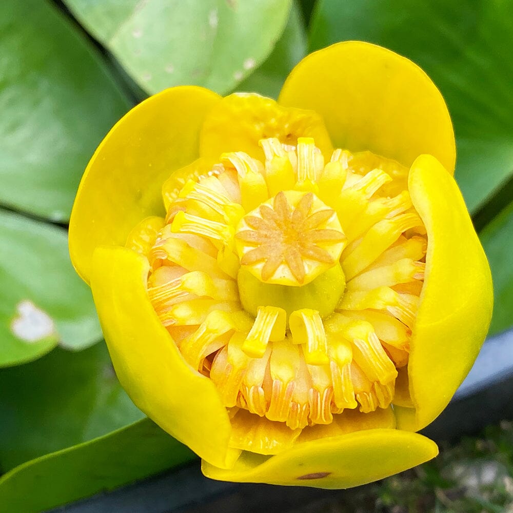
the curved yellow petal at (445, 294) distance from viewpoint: 0.072 m.
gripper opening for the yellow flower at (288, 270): 0.038 m.
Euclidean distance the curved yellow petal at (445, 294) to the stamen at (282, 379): 0.017 m.
